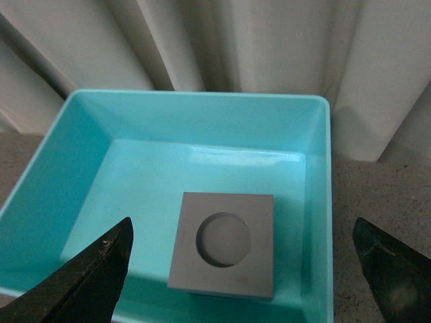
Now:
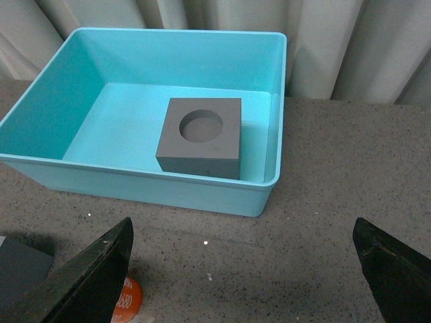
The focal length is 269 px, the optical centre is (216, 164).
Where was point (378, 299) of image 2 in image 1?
on the gripper
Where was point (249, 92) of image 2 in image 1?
[279, 154]
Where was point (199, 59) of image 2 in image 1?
[217, 121]
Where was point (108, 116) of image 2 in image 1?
[116, 185]
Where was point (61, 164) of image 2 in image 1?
hidden
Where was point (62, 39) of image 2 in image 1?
[62, 95]
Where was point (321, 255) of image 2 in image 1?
out of view
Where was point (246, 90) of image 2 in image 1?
[275, 151]
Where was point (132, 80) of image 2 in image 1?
[141, 137]
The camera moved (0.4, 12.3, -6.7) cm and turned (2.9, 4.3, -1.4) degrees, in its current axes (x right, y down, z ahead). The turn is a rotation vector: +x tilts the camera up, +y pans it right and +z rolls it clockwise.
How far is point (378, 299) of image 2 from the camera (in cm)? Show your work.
Match in image 1: it moves with the camera, so can't triangulate
Estimated depth ~ 8.7 cm
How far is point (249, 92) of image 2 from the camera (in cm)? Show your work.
Match in image 1: (279, 154)
Lens distortion: small
Without the rotation = (279, 154) rotated by (-2.9, -4.3, 1.4) degrees = (258, 169)
Disparity in y = 169 - 92 = 77 px
Pixels from centre = 169 - 164 = 5 px
Depth = (focal length * move down - pixels from centre * move ahead) / disparity = (269 * 12.3 - 5 * (-6.7)) / 77 = (3308.7 - (-33.5)) / 77 = 3342.2 / 77 = 43.4 cm
